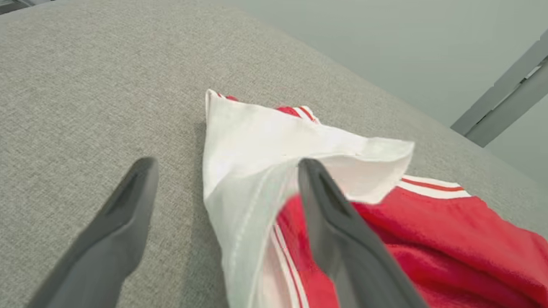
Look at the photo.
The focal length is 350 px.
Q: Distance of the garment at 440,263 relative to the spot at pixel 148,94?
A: 202 mm
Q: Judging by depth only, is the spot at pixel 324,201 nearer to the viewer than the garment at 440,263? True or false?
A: True
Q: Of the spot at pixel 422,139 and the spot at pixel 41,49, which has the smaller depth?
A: The spot at pixel 41,49
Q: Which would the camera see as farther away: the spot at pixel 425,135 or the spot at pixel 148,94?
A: The spot at pixel 425,135
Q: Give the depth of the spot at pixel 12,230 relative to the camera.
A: 137 mm
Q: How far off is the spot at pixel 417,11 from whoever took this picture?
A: 637 mm
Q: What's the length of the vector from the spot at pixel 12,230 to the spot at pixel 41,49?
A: 145 mm
